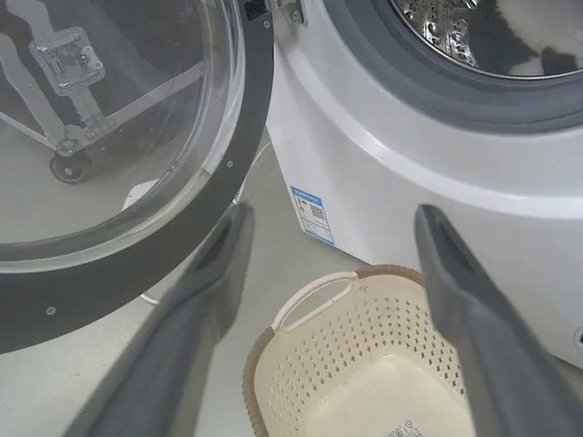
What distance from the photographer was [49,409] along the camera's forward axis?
25.56 inches

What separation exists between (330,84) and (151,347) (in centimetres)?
44.4

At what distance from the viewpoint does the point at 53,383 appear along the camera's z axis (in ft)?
2.24

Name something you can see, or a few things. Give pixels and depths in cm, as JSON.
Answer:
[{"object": "black-and-white plush toy", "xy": [540, 14], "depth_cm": 44.2}, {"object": "cream laundry basket", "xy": [365, 321], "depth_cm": 52.4}]

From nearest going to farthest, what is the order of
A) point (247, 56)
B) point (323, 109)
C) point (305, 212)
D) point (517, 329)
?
point (517, 329) < point (247, 56) < point (323, 109) < point (305, 212)

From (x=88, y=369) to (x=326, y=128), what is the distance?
546 mm

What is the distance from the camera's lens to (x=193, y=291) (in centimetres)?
8.5

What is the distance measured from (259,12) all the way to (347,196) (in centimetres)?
26.8

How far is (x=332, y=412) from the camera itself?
0.52m

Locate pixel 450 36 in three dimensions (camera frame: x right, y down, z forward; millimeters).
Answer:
(215, -247, 521)

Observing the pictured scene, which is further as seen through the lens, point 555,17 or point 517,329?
point 555,17

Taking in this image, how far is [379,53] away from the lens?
400 millimetres

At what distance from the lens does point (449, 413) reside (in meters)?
0.48

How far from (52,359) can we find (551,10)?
91.0 cm

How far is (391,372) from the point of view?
53.9 centimetres

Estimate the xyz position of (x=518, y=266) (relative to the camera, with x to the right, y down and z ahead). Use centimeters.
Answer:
(24.2, 5.2, 41.9)

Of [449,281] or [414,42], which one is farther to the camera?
[414,42]

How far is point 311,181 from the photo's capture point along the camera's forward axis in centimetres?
61.0
